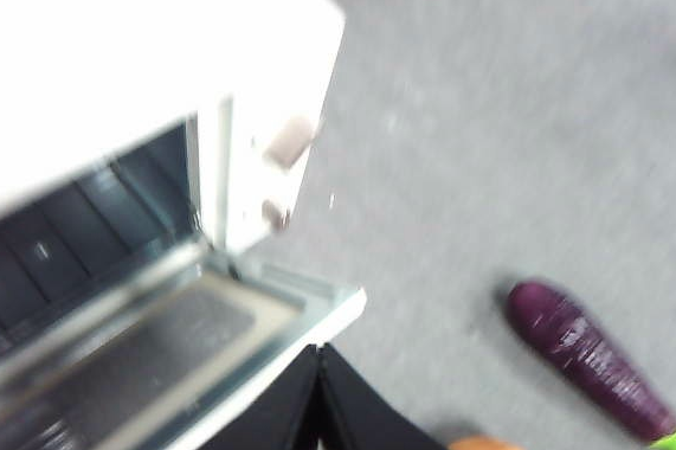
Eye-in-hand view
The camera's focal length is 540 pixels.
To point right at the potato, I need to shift 10.6 centimeters right and 16.2 centimeters down.
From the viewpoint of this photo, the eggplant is 39.3 centimeters away.
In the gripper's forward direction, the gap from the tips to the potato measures 16.7 centimeters.
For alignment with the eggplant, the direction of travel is right.
